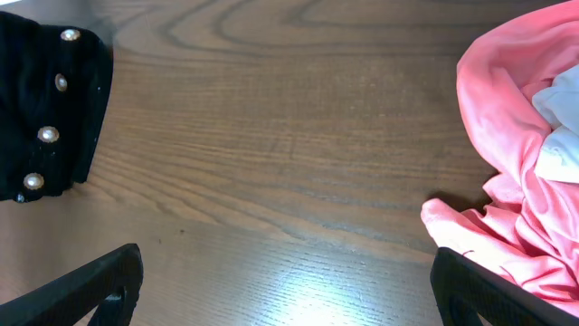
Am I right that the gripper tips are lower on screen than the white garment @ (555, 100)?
Yes.
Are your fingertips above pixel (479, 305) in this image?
Yes.
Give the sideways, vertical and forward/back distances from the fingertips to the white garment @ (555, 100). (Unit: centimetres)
You'd move 18.5 centimetres to the right, 2.6 centimetres up and 13.0 centimetres forward.
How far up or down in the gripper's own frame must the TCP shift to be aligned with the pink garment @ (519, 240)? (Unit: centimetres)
The up/down offset of the pink garment @ (519, 240) from the tool axis, in the tool frame, is 6.9 centimetres down.
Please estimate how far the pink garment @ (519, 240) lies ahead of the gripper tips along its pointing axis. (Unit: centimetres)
About 9.9 centimetres.
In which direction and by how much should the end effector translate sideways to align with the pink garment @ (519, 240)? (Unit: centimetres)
My estimate is 17.0 centimetres to the right.
